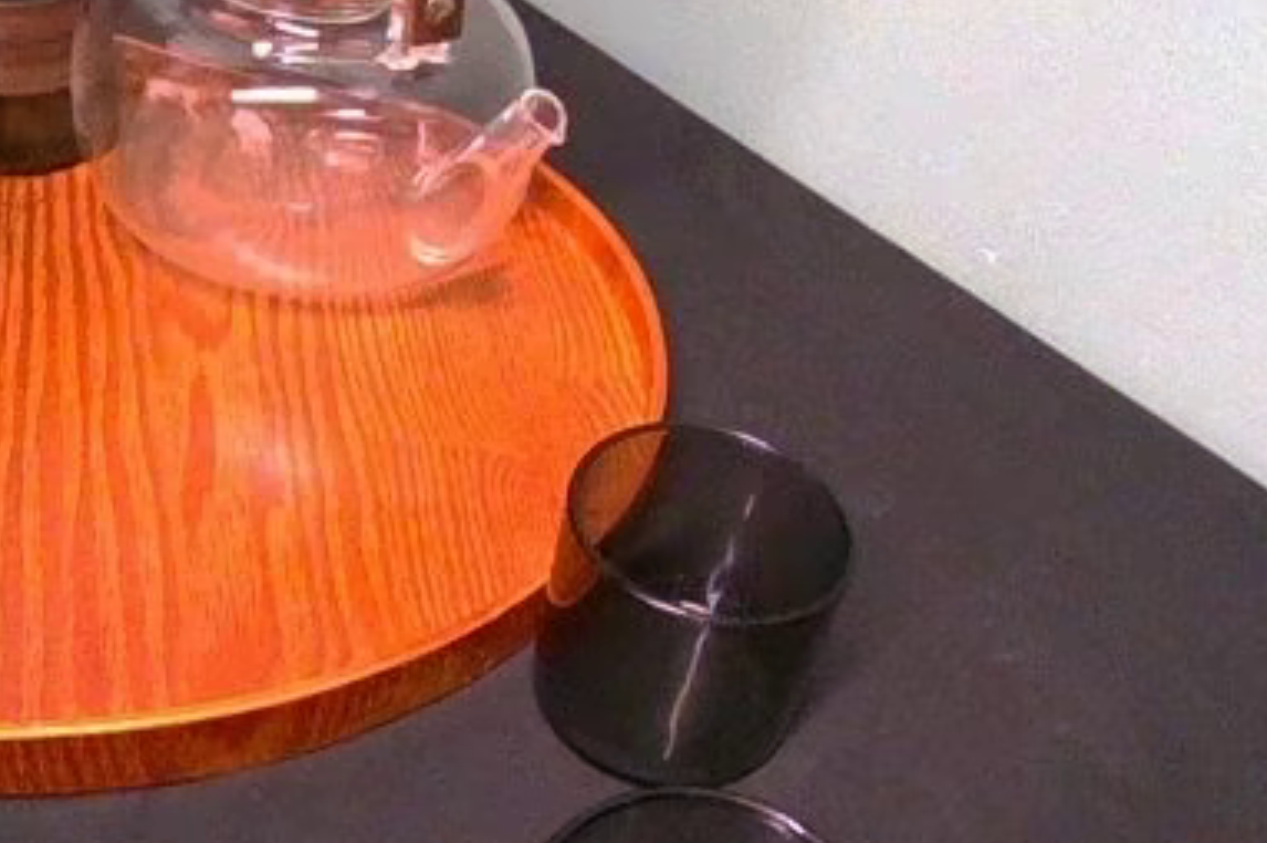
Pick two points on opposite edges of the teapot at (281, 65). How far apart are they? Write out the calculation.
Physical size ~ 13.0 cm
Endpoints: (78, 120), (504, 6)
Size in the image = sqrt((504 - 78)**2 + (120 - 6)**2) = 441 px
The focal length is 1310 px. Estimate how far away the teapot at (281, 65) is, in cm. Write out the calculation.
Depth = focal length * physical size / size in the image = 1310 * 13.0 / 441 = 38.6 cm
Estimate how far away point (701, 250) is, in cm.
47.8
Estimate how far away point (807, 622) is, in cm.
27.4
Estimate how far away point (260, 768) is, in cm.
28.4
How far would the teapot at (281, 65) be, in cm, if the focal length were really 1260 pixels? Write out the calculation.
Depth = focal length * physical size / size in the image = 1260 * 13.0 / 441 = 37.1 cm
